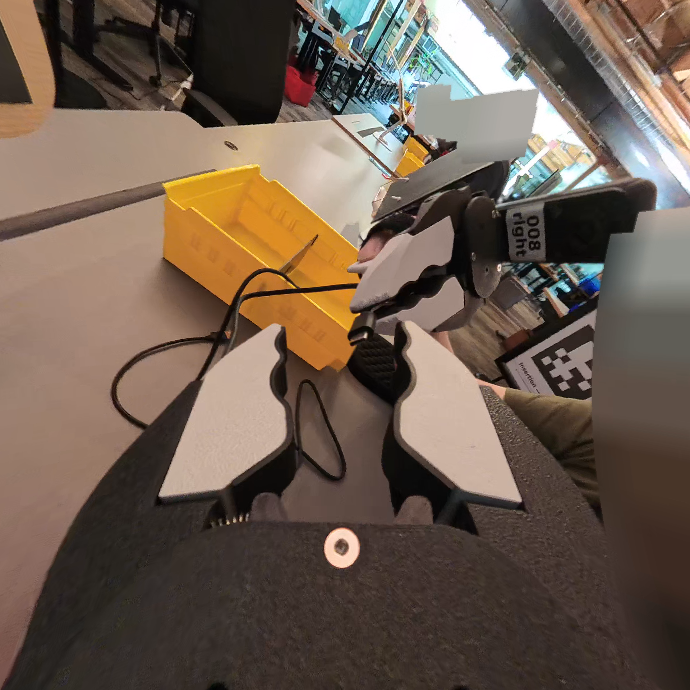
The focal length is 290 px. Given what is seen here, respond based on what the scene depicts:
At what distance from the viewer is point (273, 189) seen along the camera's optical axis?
1.586 feet

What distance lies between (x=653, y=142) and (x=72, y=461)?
6.96m

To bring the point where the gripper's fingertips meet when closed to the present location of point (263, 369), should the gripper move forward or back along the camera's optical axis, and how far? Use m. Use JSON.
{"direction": "back", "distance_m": 0.048}

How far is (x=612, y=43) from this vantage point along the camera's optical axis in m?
3.85

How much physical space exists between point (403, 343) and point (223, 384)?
0.07 metres

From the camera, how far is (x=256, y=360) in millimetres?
100

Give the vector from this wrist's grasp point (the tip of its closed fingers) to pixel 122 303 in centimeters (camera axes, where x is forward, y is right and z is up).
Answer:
(17.6, -24.5, 3.7)

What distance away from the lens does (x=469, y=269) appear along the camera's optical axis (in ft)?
0.67

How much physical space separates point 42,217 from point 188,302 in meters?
0.17

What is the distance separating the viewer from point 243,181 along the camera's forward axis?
458 millimetres

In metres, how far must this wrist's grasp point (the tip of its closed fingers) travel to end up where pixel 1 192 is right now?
0.43

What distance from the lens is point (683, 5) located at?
339.9 centimetres

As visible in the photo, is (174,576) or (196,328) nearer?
(174,576)

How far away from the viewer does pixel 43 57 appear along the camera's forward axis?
219mm

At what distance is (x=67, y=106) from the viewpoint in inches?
53.09

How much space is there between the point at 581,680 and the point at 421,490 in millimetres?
34

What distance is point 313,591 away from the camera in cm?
4.4

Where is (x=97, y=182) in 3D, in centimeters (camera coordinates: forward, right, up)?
(39.3, -33.5, 22.1)

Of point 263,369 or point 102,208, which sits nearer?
point 263,369

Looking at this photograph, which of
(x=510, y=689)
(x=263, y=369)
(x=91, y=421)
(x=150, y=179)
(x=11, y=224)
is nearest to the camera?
(x=510, y=689)

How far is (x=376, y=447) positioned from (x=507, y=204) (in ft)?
1.10

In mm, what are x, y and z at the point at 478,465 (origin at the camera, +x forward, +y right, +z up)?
(68, 31, -28)

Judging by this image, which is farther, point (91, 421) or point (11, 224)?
point (11, 224)

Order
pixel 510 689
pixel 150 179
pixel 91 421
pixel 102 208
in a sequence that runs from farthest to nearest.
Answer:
1. pixel 150 179
2. pixel 102 208
3. pixel 91 421
4. pixel 510 689

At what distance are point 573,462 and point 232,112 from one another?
1553mm

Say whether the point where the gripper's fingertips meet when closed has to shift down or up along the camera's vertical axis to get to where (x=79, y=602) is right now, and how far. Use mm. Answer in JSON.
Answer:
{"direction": "down", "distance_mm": 49}

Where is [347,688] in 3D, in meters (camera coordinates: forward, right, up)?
(0.036, 0.000, -0.043)
